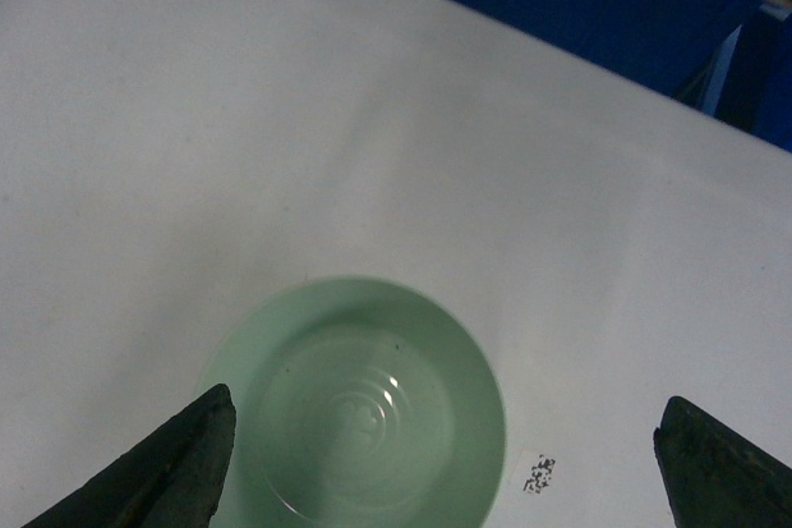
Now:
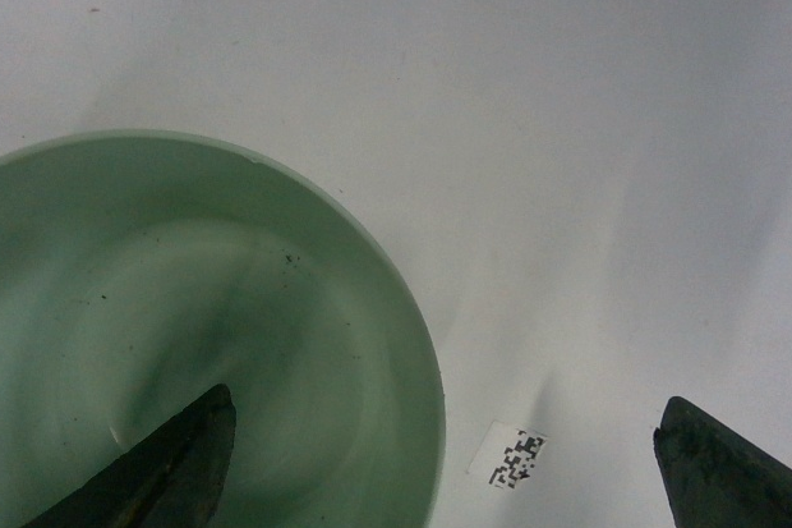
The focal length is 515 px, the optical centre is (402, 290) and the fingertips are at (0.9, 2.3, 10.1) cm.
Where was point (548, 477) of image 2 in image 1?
[560, 486]
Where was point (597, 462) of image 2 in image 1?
[590, 476]
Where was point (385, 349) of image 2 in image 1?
[460, 397]
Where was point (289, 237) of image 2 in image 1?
[400, 333]
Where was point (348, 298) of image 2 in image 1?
[436, 368]
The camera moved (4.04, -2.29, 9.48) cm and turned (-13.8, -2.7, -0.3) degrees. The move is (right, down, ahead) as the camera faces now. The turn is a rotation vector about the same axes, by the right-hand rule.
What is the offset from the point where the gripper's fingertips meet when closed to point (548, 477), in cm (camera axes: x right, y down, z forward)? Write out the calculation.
Match in image 1: (560, 486)
Lens distortion: small
Without the rotation = (560, 486) rotated by (13.8, 2.7, 0.3) degrees = (576, 356)
Shift in y = 356 - 477 = -121 px
Pixels from centre = 356 - 290 = 66 px
Depth = (focal length · move down - pixels from centre · move ahead) / shift = (515 · (-2.29) - 66 · 9.48) / (-121) = (-1179.35 - 625.68) / (-121) = -1805.03 / (-121) = 14.9 cm
Right of the camera = (x - centre x) · depth / focal length = (548 - 402) · 14.9 / 515 = 4.2 cm
Down from the camera = (y - centre y) · depth / focal length = (477 - 290) · 14.9 / 515 = 5.4 cm
From the fingertips = (right, down, depth) - fingertips = (4.2, 5.4, 14.9) - (0.9, 2.3, 10.1) = (3.3, 3.1, 4.8) cm
Is that point where the fingertips would close? no
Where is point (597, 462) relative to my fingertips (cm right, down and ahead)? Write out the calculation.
Match in image 1: (590, 476)
Lens distortion: small
Without the rotation = (590, 476) rotated by (13.8, 2.7, 0.3) degrees = (606, 348)
Shift in y = 348 - 462 = -114 px
Pixels from centre = 348 - 290 = 58 px
Depth = (focal length · move down - pixels from centre · move ahead) / shift = (515 · (-2.29) - 58 · 9.48) / (-114) = (-1179.35 - 549.84) / (-114) = -1729.19 / (-114) = 15.2 cm
Right of the camera = (x - centre x) · depth / focal length = (597 - 402) · 15.2 / 515 = 5.8 cm
Down from the camera = (y - centre y) · depth / focal length = (462 - 290) · 15.2 / 515 = 5.1 cm
From the fingertips = (right, down, depth) - fingertips = (5.8, 5.1, 15.2) - (0.9, 2.3, 10.1) = (4.9, 2.8, 5.1) cm
Is that point where the fingertips would close? no
